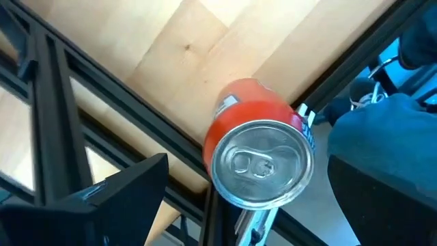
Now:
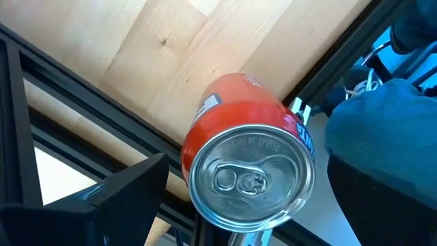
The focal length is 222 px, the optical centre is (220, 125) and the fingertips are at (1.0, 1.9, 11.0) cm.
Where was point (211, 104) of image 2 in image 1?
[230, 103]
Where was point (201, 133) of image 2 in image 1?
[222, 125]
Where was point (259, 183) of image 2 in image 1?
[268, 168]
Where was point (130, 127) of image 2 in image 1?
[150, 120]
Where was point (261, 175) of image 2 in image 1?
[270, 161]
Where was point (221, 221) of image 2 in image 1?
[234, 199]
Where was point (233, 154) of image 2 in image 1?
[248, 143]
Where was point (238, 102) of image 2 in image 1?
[253, 101]
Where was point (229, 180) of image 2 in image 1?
[243, 164]
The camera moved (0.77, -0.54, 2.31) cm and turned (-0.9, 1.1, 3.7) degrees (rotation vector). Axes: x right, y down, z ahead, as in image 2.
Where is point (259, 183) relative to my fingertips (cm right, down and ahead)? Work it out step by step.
Match in image 1: (268, 168)
Lens distortion: small
Without the rotation = (268, 168) rotated by (0.9, -1.1, -3.7) degrees = (266, 161)
Disparity in y = 161 − 183 = -22 px
Pixels from centre = 161 − 125 = 36 px
Depth = (focal length × move down − pixels from centre × move ahead) ÷ disparity = (222 × (-0.54) − 36 × 2.31) ÷ (-22) = (-119.88 − 83.16) ÷ (-22) = -203.04 ÷ (-22) = 9.2 cm
Right of the camera = (x − centre x) × depth ÷ focal length = (259 − 220) × 9.2 ÷ 222 = 1.6 cm
Down from the camera = (y − centre y) × depth ÷ focal length = (183 − 125) × 9.2 ÷ 222 = 2.4 cm
From the fingertips = (right, down, depth) − fingertips = (1.6, 2.4, 9.2) − (1.0, 1.9, 11.0) = (0.6, 0.5, -1.8) cm
Would the fingertips close on that exact spot? yes
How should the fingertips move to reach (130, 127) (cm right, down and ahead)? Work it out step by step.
Match in image 1: (150, 120)
Lens distortion: small, but the point shifts too little to triangulate reliably
Depth by eye ≈ 19.8 cm
Right of the camera = (x − centre x) × depth ÷ focal length = (130 − 220) × 19.8 ÷ 222 = -8.0 cm
Down from the camera = (y − centre y) × depth ÷ focal length = (127 − 125) × 19.8 ÷ 222 = 0.2 cm
From the fingertips = (right, down, depth) − fingertips = (-8.0, 0.2, 19.8) − (1.0, 1.9, 11.0) = (-9.0, -1.7, 8.8) cm
Would the fingertips close on that exact spot? no
